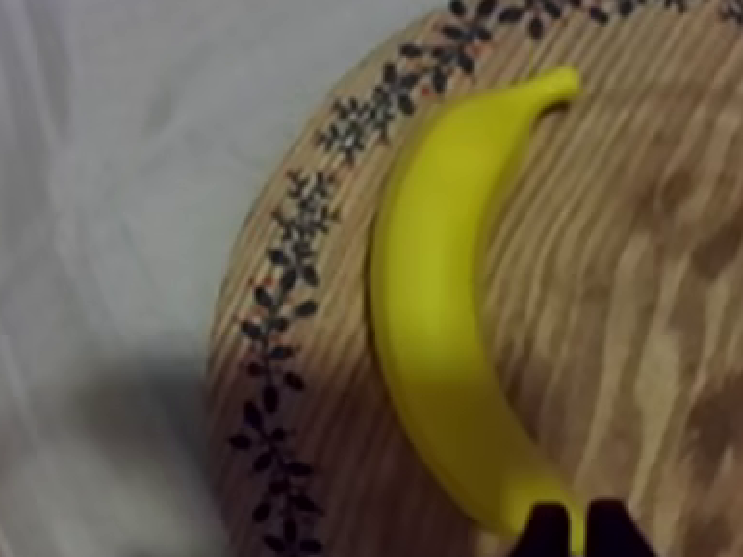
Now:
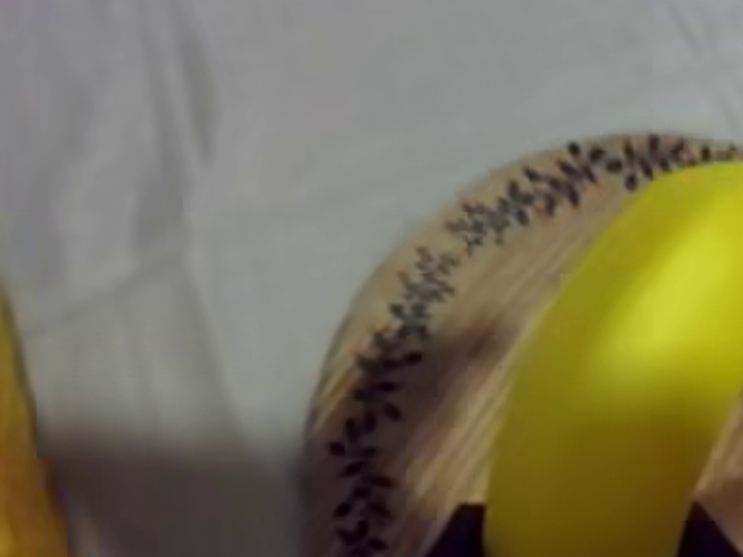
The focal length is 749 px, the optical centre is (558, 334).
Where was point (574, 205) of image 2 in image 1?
[467, 72]
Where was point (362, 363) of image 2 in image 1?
[247, 329]
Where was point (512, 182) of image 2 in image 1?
[388, 64]
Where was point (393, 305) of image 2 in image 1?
[271, 250]
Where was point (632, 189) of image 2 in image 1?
[537, 36]
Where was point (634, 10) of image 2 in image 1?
out of view
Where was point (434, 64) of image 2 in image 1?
out of view
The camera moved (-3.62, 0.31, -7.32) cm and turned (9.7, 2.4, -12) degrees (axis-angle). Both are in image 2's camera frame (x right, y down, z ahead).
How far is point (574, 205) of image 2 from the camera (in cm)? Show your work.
Match in image 1: (467, 72)
Lens distortion: too large to triangulate
Depth by eye ≈ 34.8 cm
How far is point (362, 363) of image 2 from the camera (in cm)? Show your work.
Match in image 1: (247, 329)
Lens distortion: too large to triangulate
Depth by eye ≈ 31.6 cm
